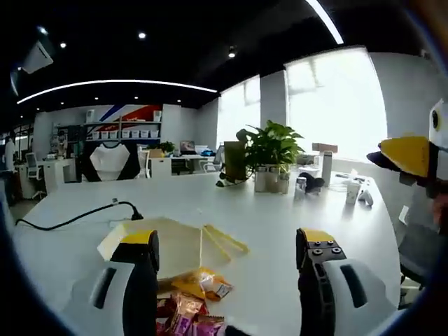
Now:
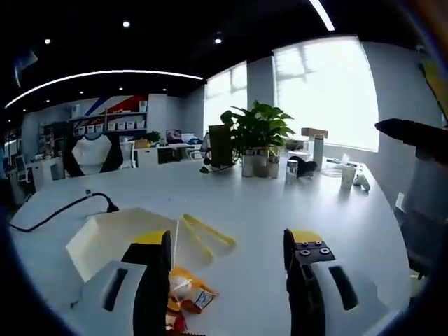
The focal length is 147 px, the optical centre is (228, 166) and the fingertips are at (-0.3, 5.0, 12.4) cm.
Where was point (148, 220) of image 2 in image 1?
[172, 228]
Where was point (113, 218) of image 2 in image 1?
[138, 225]
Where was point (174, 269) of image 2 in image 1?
[200, 267]
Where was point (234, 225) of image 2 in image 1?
[247, 234]
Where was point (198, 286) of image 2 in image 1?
[218, 281]
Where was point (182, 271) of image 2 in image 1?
[205, 268]
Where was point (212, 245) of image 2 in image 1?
[229, 250]
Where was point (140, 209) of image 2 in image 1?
[164, 218]
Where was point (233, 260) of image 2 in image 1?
[247, 262]
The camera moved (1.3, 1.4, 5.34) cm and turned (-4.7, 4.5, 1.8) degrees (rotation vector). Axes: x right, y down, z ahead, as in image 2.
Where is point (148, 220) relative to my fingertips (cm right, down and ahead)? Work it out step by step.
Same point in image 1: (172, 228)
Lens distortion: too large to triangulate
Depth by eye ≈ 24.3 cm
Right of the camera ≈ -15.7 cm
Down from the camera ≈ 10.7 cm
Offset = (right, down, depth) − fingertips = (-15.7, 10.7, 24.3) − (-0.3, 5.0, 12.4) = (-15.4, 5.7, 11.9) cm
Is that point where the fingertips would close? no
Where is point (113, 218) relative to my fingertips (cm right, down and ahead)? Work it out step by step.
Same point in image 1: (138, 225)
Lens distortion: too large to triangulate
Depth by eye ≈ 22.0 cm
Right of the camera ≈ -23.8 cm
Down from the camera ≈ 10.8 cm
Offset = (right, down, depth) − fingertips = (-23.8, 10.8, 22.0) − (-0.3, 5.0, 12.4) = (-23.5, 5.8, 9.6) cm
Is that point where the fingertips would close? no
